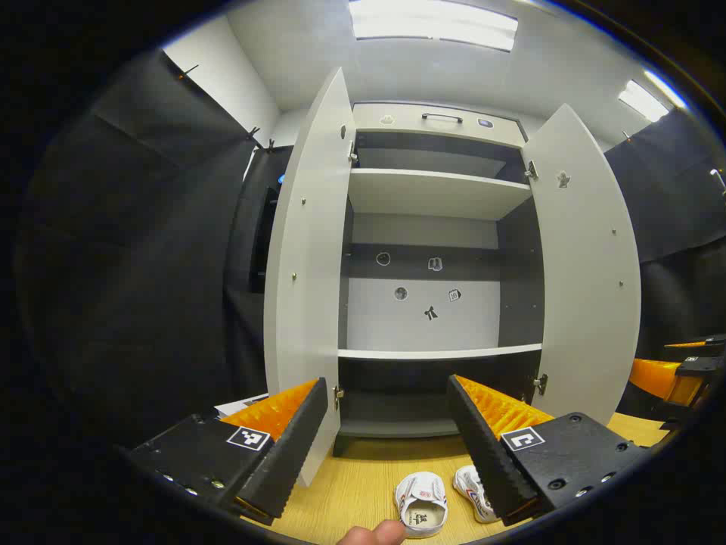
(1) The shoe cabinet at (435, 227) to the spot at (435, 234), how far? Roughly is fine. Write numbers in words.
Solution: One inch.
(2) Check if the spot at (435, 234) is closer to camera than the spot at (367, 449). Answer yes or no.
Solution: No.
(3) depth of the shoe cabinet at (435, 227)
Roughly is fine. Write numbers in words.
Solution: Twenty-seven inches.
